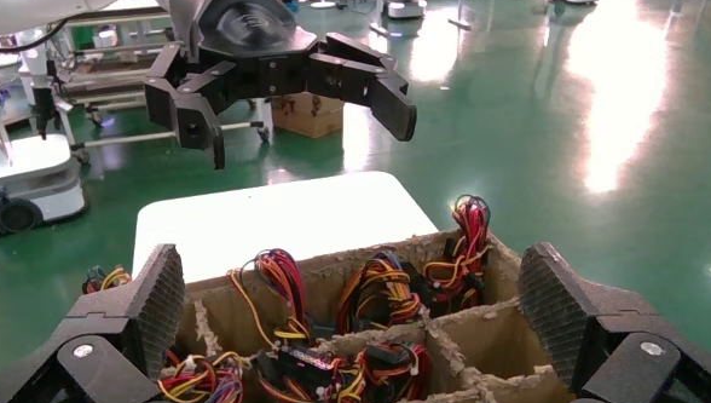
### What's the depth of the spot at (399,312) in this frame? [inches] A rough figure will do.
18 inches

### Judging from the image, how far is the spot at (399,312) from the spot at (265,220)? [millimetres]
626 millimetres

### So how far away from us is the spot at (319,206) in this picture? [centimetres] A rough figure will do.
108 centimetres

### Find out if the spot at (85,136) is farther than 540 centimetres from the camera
no

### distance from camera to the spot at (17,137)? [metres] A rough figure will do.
3.45 metres

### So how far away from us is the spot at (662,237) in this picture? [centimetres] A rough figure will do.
232 centimetres

